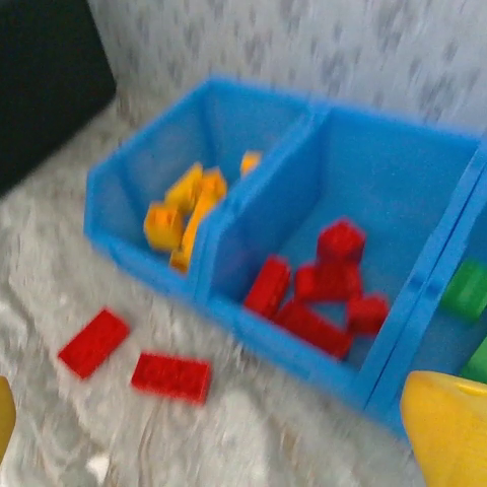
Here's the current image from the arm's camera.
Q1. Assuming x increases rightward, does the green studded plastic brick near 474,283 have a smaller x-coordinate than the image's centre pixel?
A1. no

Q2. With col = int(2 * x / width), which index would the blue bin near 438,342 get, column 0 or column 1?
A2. column 1

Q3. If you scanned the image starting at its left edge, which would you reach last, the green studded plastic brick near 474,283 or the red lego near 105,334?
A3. the green studded plastic brick

